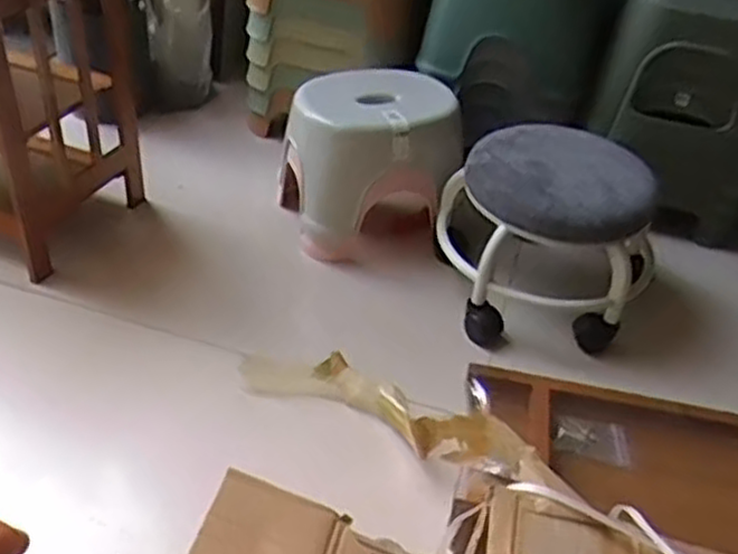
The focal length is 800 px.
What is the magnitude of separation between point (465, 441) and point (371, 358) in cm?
34.2

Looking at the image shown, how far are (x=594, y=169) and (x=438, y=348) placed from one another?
367 millimetres

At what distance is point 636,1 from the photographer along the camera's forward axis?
128.0 centimetres

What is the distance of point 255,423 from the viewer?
1.062 m

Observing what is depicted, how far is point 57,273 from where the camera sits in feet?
4.173

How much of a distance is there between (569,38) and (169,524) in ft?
3.149

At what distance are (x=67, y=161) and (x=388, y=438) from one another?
2.242 ft

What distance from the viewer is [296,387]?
1.102 m

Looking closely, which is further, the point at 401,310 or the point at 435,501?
the point at 401,310

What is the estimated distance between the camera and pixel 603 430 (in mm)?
1023

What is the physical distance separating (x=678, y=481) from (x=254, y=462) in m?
0.522

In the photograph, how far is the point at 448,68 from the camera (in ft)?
4.612

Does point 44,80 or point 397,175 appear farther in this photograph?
point 397,175

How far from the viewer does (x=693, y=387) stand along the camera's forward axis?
1490 mm

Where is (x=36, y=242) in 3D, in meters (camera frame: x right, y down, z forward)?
(-0.503, -0.052, 1.191)

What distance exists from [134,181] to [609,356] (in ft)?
2.811

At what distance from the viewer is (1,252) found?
4.229ft

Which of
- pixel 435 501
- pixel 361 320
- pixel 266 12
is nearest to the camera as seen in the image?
pixel 435 501

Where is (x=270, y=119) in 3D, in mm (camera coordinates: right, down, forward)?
(-206, -327, 1653)

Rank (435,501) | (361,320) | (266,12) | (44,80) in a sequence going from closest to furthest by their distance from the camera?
(435,501) < (44,80) < (361,320) < (266,12)

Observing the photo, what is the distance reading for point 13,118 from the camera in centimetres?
107.4

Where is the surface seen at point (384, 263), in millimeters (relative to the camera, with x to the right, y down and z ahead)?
(26, -23, 1388)

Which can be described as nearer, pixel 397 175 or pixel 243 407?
pixel 243 407
